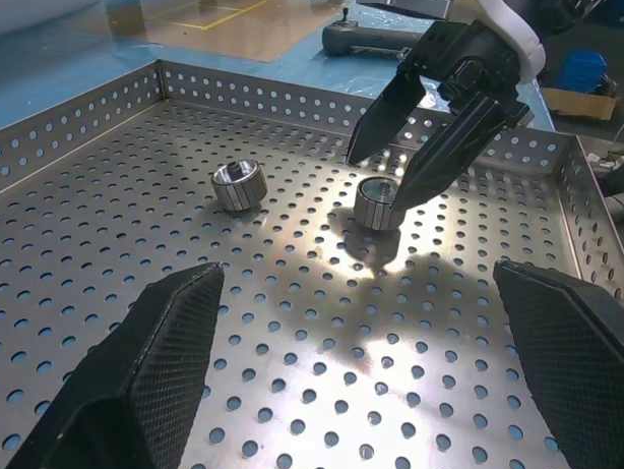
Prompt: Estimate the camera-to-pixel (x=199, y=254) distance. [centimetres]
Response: 24.2 centimetres

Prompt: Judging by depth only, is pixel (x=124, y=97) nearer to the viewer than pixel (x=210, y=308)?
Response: No

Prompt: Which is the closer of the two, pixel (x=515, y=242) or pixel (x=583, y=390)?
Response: Pixel (x=583, y=390)

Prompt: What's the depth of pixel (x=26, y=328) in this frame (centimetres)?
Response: 19.7 centimetres

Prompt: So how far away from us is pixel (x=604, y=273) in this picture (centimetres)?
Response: 22.7 centimetres

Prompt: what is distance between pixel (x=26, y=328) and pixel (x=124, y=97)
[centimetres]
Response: 25.2 centimetres

